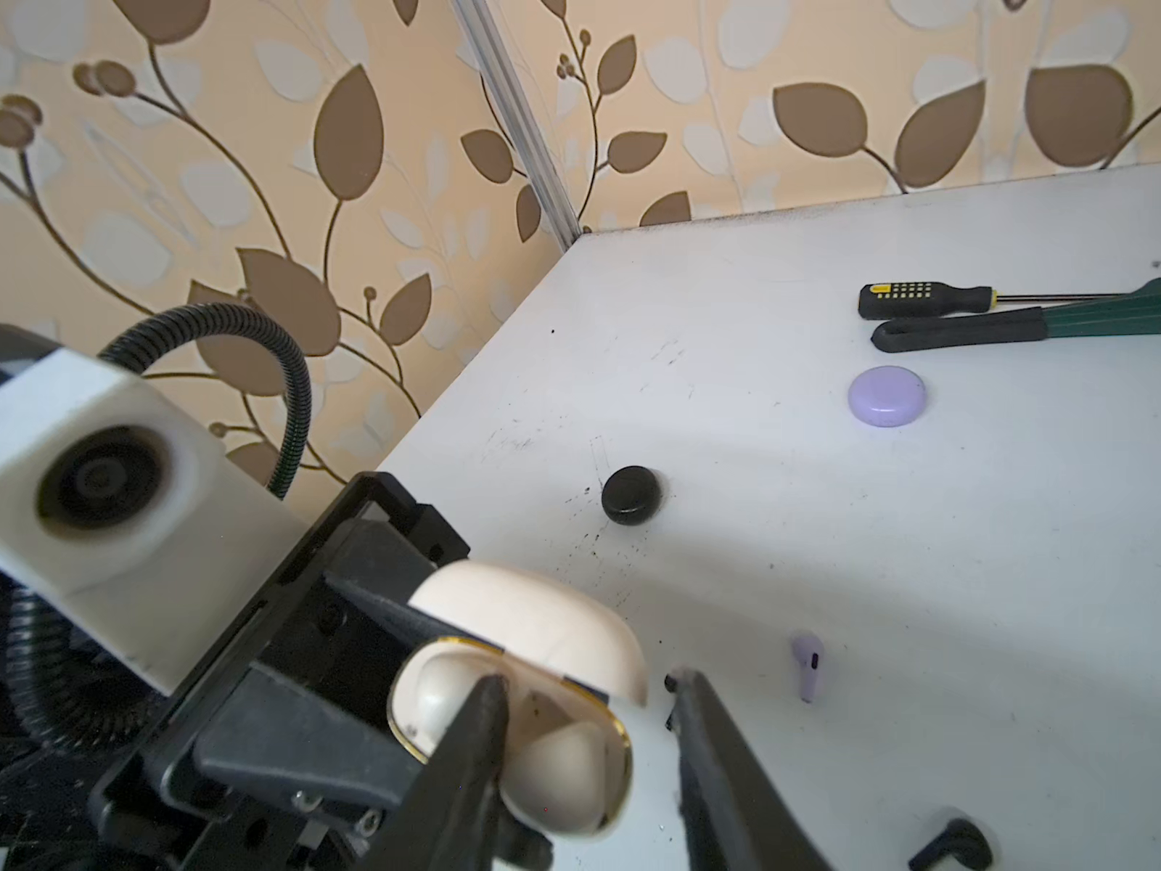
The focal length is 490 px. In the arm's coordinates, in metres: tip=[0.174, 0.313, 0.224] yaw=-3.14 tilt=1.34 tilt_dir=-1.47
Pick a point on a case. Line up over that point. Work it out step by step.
Case: pixel (554, 746)
Where the gripper would land: (583, 700)
Offset right in the image ~ -0.007 m
Offset up in the image ~ -0.006 m
Image right, in the arm's axes = (cos(yaw), sin(yaw)) = (cos(-3.14), sin(-3.14)) = (-1.000, -0.002)
Image up, in the arm's axes = (-sin(yaw), cos(yaw)) = (0.002, -1.000)
Move = offset right * image right + offset up * image up = -0.007 * (-1.000, -0.002) + (-0.006) * (0.002, -1.000) = (0.007, 0.006) m
Target = tip + move = (0.174, 0.313) + (0.007, 0.006) = (0.181, 0.319) m
Distance to move = sqrt(0.007**2 + 0.006**2) = 0.009 m
Lined up already (within 0.02 m)? 0.009 < 0.02, so yes
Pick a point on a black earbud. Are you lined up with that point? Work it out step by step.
Black earbud: pixel (953, 844)
Where the gripper would land: (583, 700)
Offset right in the image ~ 0.079 m
Offset up in the image ~ 0.007 m (as if seen from straight overhead; perspective puts the point's pixel below the landing spot)
Image right, in the arm's axes = (cos(yaw), sin(yaw)) = (cos(-3.14), sin(-3.14)) = (-1.000, -0.002)
Image up, in the arm's axes = (-sin(yaw), cos(yaw)) = (0.002, -1.000)
Move = offset right * image right + offset up * image up = 0.079 * (-1.000, -0.002) + 0.007 * (0.002, -1.000) = (-0.079, -0.007) m
Target = tip + move = (0.174, 0.313) + (-0.079, -0.007) = (0.095, 0.306) m
Distance to move = sqrt((-0.079)**2 + (-0.007)**2) = 0.079 m
Lined up (within 0.02 m)? 0.079 >= 0.02, so no
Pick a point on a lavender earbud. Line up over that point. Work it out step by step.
Lavender earbud: pixel (808, 663)
Where the gripper would land: (583, 700)
Offset right in the image ~ 0.046 m
Offset up in the image ~ 0.085 m
Image right, in the arm's axes = (cos(yaw), sin(yaw)) = (cos(-3.14), sin(-3.14)) = (-1.000, -0.002)
Image up, in the arm's axes = (-sin(yaw), cos(yaw)) = (0.002, -1.000)
Move = offset right * image right + offset up * image up = 0.046 * (-1.000, -0.002) + 0.085 * (0.002, -1.000) = (-0.046, -0.085) m
Target = tip + move = (0.174, 0.313) + (-0.046, -0.085) = (0.128, 0.228) m
Distance to move = sqrt((-0.046)**2 + (-0.085)**2) = 0.097 m
Lined up already (within 0.02 m)? 0.097 >= 0.02, so no
